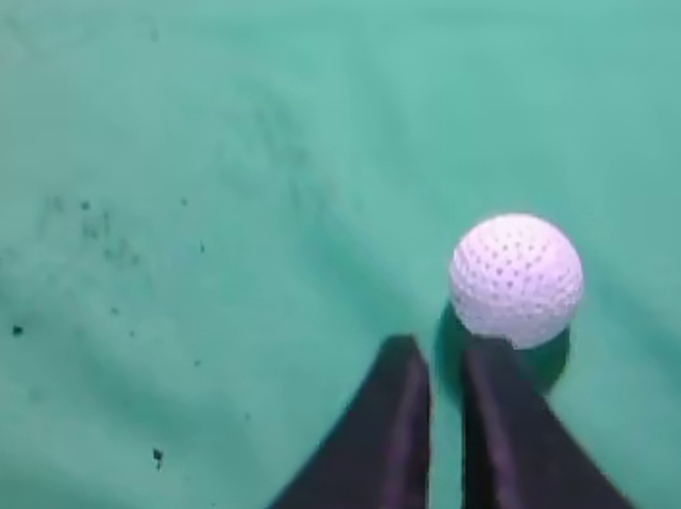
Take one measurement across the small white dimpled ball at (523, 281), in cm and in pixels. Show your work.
Physical size ≈ 3.9 cm
Endpoints: (451, 281), (583, 281)
Size in pixels = 583 - 451 = 132 px
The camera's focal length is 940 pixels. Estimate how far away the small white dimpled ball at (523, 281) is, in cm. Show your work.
Distance from the camera = focal length · physical size / size in pixels = 940 · 3.9 / 132 = 27.8 cm
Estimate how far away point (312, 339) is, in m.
0.30
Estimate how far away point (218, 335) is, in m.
0.31
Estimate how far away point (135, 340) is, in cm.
30.7
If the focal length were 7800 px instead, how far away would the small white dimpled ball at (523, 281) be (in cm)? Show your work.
Distance from the camera = focal length · physical size / size in pixels = 7800 · 3.9 / 132 = 230.5 cm
